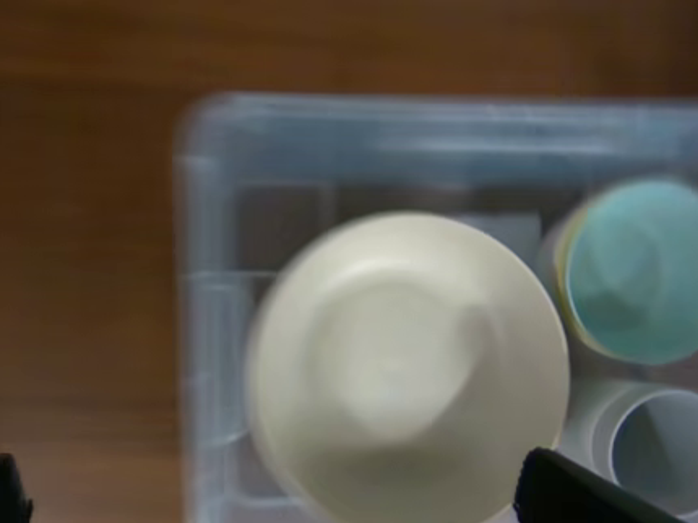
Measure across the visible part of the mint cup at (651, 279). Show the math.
Actual span ≈ 12.6 cm
Edge pixels: (651, 181), (651, 364)
Span in pixels = 364 − 181 = 183 px
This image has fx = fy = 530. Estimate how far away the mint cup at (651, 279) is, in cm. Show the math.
Distance = focal length × actual span / span in pixels = 530 × 12.6 / 183 = 36.5 cm
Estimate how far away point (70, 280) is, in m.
0.395
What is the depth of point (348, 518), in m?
0.323
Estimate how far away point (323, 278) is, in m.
0.354
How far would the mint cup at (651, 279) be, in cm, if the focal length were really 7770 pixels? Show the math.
Distance = focal length × actual span / span in pixels = 7770 × 12.6 / 183 = 535.0 cm
